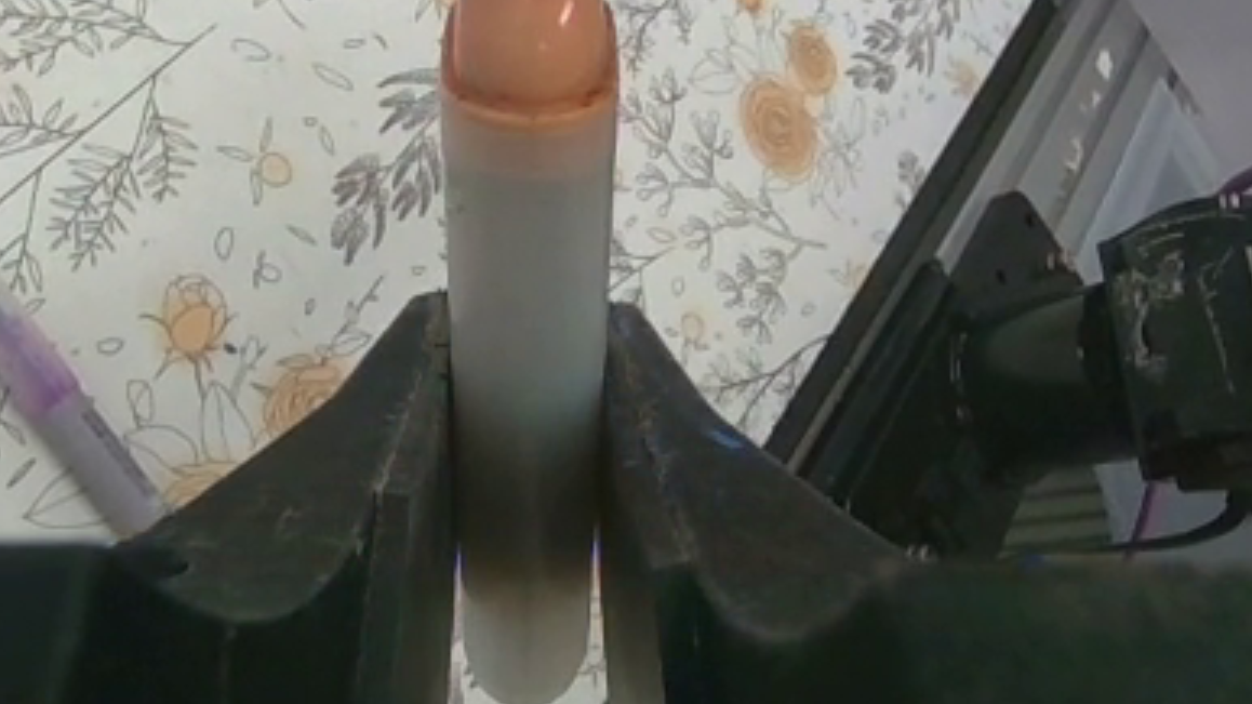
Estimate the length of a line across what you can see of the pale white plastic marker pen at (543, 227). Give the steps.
True span ≈ 1.3 cm
Edge pixels: (449, 227), (608, 227)
Apparent span = 608 − 449 = 159 px
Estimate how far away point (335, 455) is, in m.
0.10
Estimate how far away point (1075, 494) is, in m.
0.51
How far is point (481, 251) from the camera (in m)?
0.10
